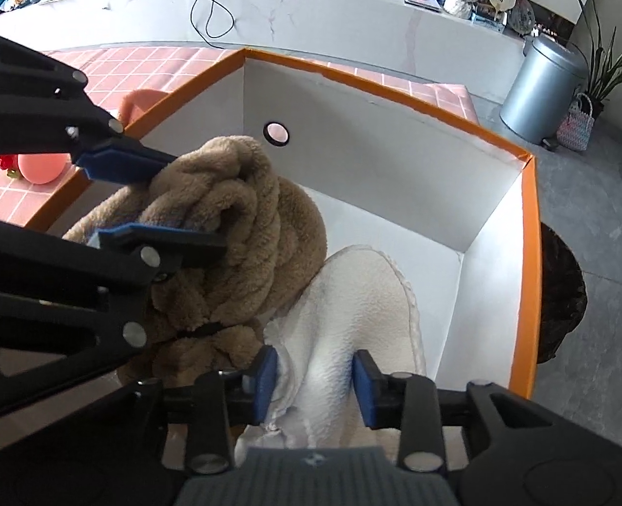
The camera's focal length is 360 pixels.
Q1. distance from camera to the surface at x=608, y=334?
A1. 76.9 cm.

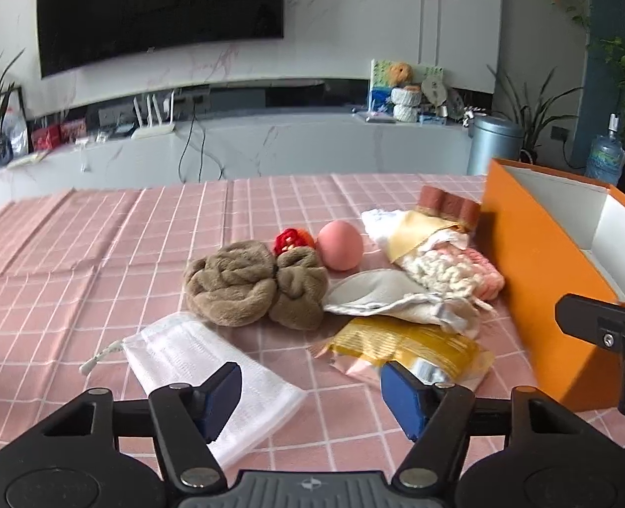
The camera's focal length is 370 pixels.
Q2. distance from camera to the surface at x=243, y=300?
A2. 27.8 cm.

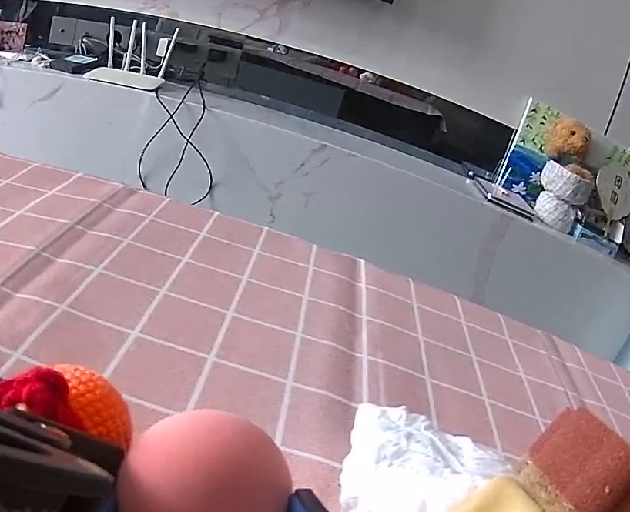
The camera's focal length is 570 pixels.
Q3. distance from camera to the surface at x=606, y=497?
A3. 14.4 cm.

